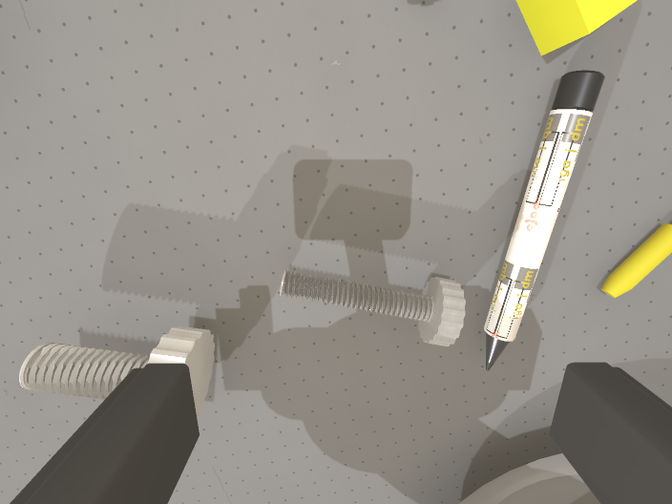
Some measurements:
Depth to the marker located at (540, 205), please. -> 128 millimetres
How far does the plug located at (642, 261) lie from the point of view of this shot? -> 140 millimetres
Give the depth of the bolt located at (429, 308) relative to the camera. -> 136 millimetres
